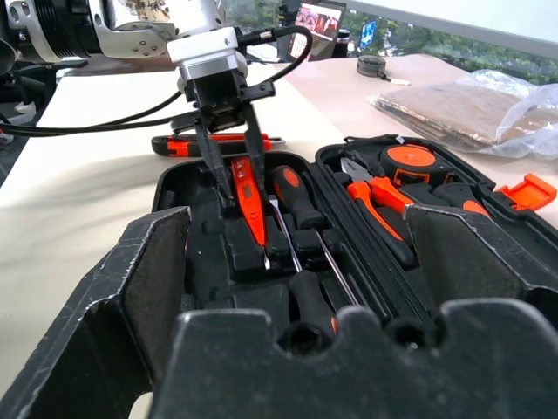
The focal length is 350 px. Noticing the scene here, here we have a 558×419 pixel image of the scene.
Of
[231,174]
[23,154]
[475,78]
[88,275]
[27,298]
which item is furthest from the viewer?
[475,78]

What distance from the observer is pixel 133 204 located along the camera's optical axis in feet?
1.067

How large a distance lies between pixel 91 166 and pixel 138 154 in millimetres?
52

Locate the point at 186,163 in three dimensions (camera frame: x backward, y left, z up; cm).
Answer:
(-32.1, 8.2, 4.1)

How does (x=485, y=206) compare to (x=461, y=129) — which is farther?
(x=461, y=129)

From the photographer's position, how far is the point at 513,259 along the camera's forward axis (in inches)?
2.40

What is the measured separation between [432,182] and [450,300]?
26.8cm

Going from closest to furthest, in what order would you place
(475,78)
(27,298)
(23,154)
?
1. (27,298)
2. (23,154)
3. (475,78)

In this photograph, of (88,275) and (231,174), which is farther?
(231,174)

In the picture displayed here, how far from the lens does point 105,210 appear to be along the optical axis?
1.038 ft

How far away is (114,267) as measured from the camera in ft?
0.203

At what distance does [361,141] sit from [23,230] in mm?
327

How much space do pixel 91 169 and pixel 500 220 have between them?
38.6 cm

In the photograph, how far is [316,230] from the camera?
0.890 feet

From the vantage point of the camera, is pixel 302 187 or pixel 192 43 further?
pixel 302 187

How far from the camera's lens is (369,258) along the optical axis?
0.237 metres

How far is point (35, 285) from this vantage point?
0.247 m

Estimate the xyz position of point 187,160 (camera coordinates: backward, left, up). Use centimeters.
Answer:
(-39.0, 9.9, 5.4)

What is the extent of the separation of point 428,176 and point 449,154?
0.046 m

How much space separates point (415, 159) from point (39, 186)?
0.374 m

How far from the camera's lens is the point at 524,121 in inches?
16.37

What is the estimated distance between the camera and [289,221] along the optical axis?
28.0 cm

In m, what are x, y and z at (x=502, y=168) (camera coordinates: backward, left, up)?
(-0.393, -0.263, 0.046)
